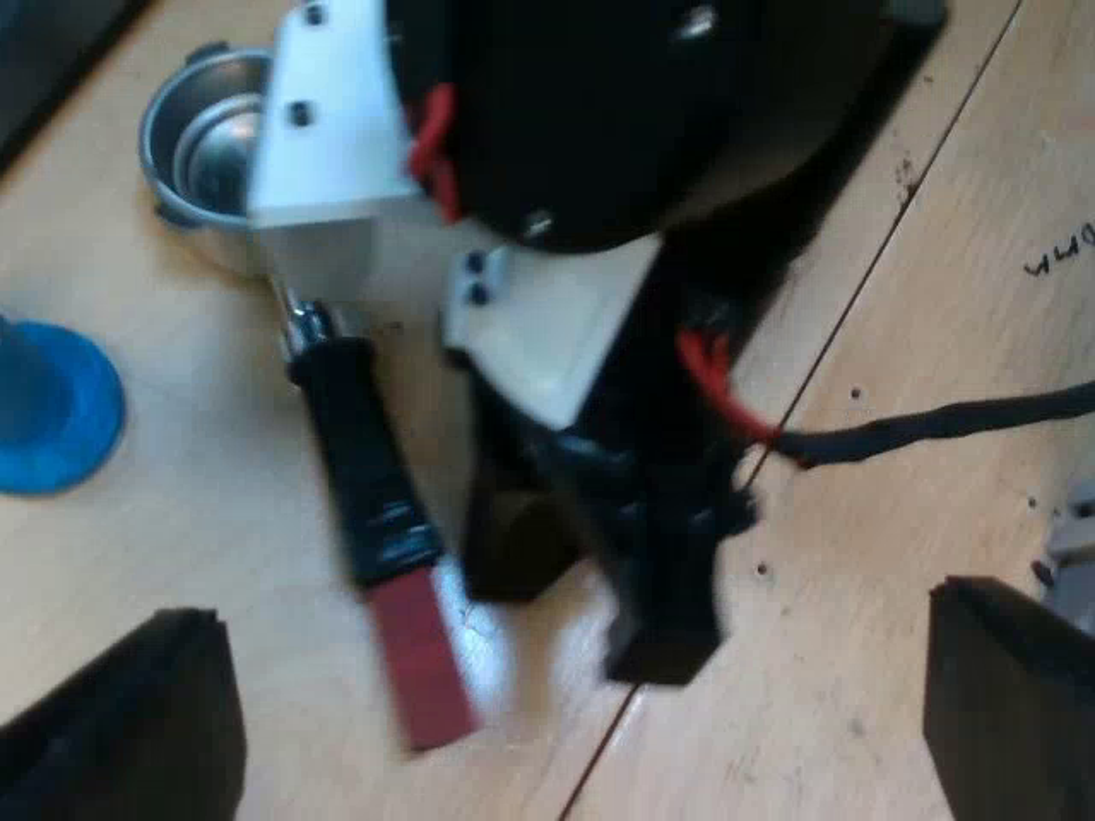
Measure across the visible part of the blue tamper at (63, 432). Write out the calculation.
Real span ≈ 4.7 cm
Endpoints: (63, 327), (63, 490)
Span in the image = 490 - 327 = 163 px
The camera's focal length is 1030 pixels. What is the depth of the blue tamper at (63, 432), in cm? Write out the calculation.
Depth = focal length * real span / span in the image = 1030 * 4.7 / 163 = 29.7 cm
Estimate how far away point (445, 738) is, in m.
0.28
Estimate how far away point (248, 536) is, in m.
0.30
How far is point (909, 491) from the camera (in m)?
0.34
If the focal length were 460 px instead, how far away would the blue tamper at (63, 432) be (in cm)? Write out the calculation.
Depth = focal length * real span / span in the image = 460 * 4.7 / 163 = 13.3 cm
